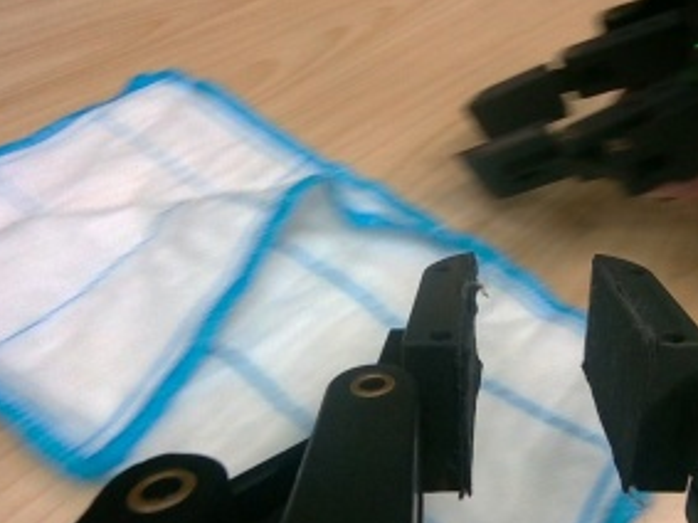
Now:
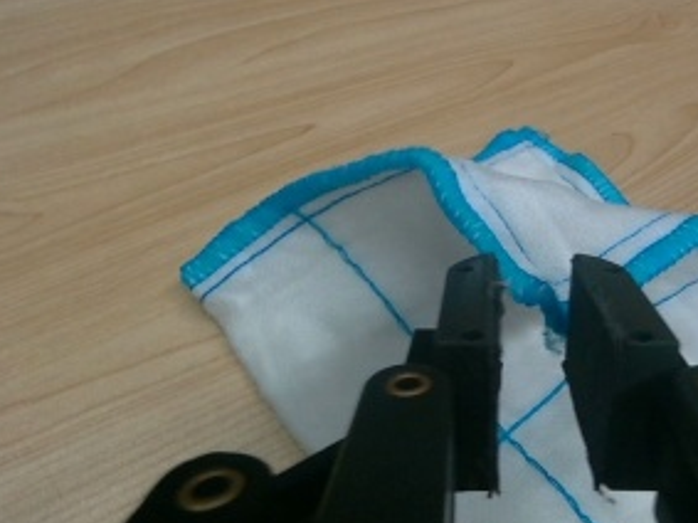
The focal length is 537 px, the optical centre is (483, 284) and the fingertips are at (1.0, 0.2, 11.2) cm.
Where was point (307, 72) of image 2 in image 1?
out of view
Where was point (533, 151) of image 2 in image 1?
[164, 88]
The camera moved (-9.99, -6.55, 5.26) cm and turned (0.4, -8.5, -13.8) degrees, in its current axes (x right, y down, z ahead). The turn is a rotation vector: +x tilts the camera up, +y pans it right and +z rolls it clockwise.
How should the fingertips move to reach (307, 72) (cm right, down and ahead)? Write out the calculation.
In image 1: out of view, so can't triangulate
Depth by eye ≈ 22.3 cm
Right of the camera = (x - centre x) * depth / focal length = (307 - 483) * 22.3 / 537 = -7.3 cm
Down from the camera = (y - centre y) * depth / focal length = (72 - 284) * 22.3 / 537 = -8.8 cm
Offset = (right, down, depth) - fingertips = (-7.3, -8.8, 22.3) - (1.0, 0.2, 11.2) = (-8.3, -9.0, 11.1) cm
Would the fingertips close on that exact spot? no
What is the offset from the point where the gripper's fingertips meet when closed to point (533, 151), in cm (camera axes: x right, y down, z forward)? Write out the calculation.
In image 1: (164, 88)
Lens distortion: small
Corrected for the turn = (164, 88) rotated by (-0.4, 8.5, 13.8) degrees = (314, 48)
Parallax in x = 314 - 533 = -219 px
Pixels from centre = 314 - 483 = -169 px
Depth = (focal length * move right - pixels from centre * move ahead) / parallax = (537 * (-9.99) - (-169) * 5.26) / (-219) = (-5364.63 - (-888.94)) / (-219) = -4475.69 / (-219) = 20.4 cm
Right of the camera = (x - centre x) * depth / focal length = (533 - 483) * 20.4 / 537 = 1.9 cm
Down from the camera = (y - centre y) * depth / focal length = (151 - 284) * 20.4 / 537 = -5.1 cm
Offset = (right, down, depth) - fingertips = (1.9, -5.1, 20.4) - (1.0, 0.2, 11.2) = (0.9, -5.3, 9.2) cm
Would the fingertips close on that exact spot? no
